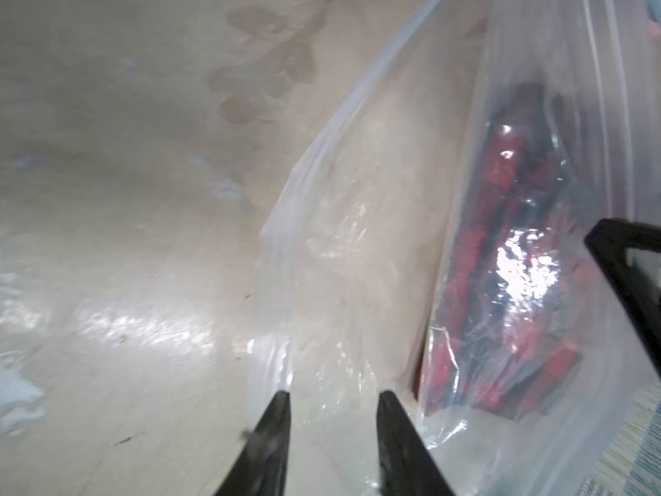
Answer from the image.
[request] When you look at this picture and think about how far things are from the camera, which would you say is nearer, the surface at [232, 250] or the bench seen at [68, 213]?
(1) the bench seen at [68, 213]
(2) the surface at [232, 250]
[reply] 1
[request] What's the camera depth reading for the surface at [424, 5]?
(1) 0.123 metres
(2) 0.086 metres
(3) 0.060 metres
(4) 0.176 metres
[reply] 4
[request] Estimate, in the real 3D scene, the distance from the surface at [424, 5] to the bench seen at [68, 213].
(1) 0.385 metres
(2) 0.215 metres
[reply] 2
[request] dist the surface at [37, 384] to the surface at [232, 250]?
(1) 0.096 metres
(2) 0.045 metres
(3) 0.206 metres
[reply] 1
[request] How do the surface at [71, 326] and the surface at [24, 33] compare, which is closer to the camera?
(1) the surface at [24, 33]
(2) the surface at [71, 326]
[reply] 1
[request] what depth is the surface at [109, 372] at
(1) 0.046 metres
(2) 0.144 metres
(3) 0.098 metres
(4) 0.067 metres
[reply] 2
[request] Need depth of the surface at [30, 458] from the camera.
(1) 0.029 metres
(2) 0.063 metres
(3) 0.300 metres
(4) 0.138 metres
[reply] 4
